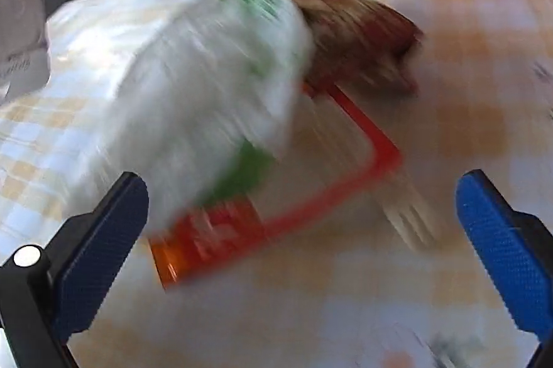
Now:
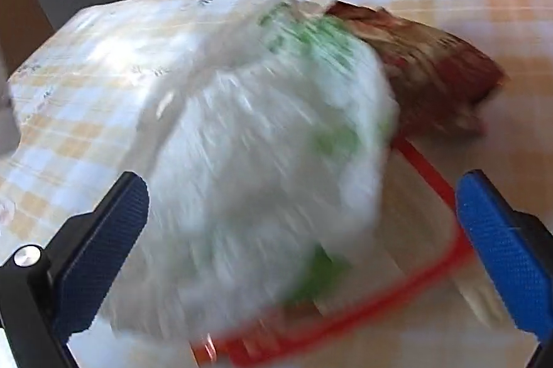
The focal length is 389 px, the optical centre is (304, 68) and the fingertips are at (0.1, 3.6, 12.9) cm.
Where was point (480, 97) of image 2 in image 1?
[401, 51]
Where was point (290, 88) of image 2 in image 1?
[234, 35]
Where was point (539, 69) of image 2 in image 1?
[473, 38]
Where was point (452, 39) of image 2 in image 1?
[380, 7]
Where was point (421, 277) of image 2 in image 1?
[340, 189]
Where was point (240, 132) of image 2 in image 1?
[193, 61]
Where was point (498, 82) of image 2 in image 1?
[416, 39]
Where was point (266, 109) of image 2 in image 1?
[215, 49]
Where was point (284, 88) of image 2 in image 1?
[230, 35]
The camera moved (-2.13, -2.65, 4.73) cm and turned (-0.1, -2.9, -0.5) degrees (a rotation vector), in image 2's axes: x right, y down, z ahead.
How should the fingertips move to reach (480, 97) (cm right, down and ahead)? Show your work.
Same point in image 1: (401, 51)
Lens distortion: too large to triangulate
Depth by eye: about 19.5 cm
Right of the camera: about 9.5 cm
Down from the camera: about 1.6 cm
Offset = (right, down, depth) - fingertips = (9.5, 1.6, 19.5) - (0.1, 3.6, 12.9) = (9.4, -2.0, 6.6) cm
Between the fingers? no
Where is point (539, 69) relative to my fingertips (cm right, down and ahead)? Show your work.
Same point in image 1: (473, 38)
Lens distortion: too large to triangulate
Depth by eye: about 28.0 cm
Right of the camera: about 19.5 cm
Down from the camera: about 0.1 cm
Offset = (right, down, depth) - fingertips = (19.5, 0.1, 28.0) - (0.1, 3.6, 12.9) = (19.4, -3.5, 15.1) cm
Between the fingers? no
